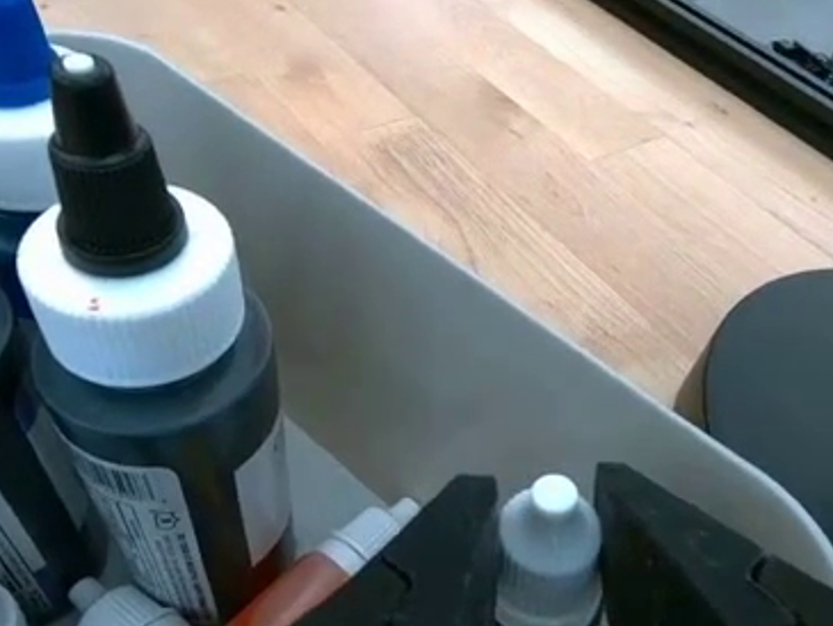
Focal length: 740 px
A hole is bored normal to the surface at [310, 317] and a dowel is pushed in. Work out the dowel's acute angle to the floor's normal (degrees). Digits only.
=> 85
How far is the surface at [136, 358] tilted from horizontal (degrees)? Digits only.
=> 88
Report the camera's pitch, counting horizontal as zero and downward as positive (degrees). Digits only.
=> 46
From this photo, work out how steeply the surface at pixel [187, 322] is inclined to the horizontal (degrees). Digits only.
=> 85
